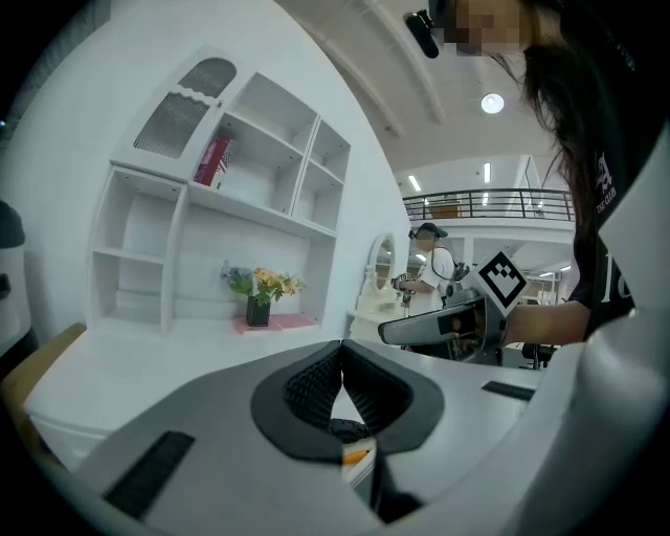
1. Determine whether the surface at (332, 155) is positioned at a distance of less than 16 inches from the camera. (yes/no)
No
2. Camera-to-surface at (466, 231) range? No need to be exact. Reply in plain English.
That's 128 inches.
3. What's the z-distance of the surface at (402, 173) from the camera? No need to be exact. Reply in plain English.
That's 200 inches.
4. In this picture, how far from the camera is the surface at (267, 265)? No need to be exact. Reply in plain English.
It's about 33 inches away.
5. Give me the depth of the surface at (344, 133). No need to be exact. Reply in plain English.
I'd say 46 inches.
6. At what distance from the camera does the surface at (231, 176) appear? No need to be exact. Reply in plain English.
25 inches or so.
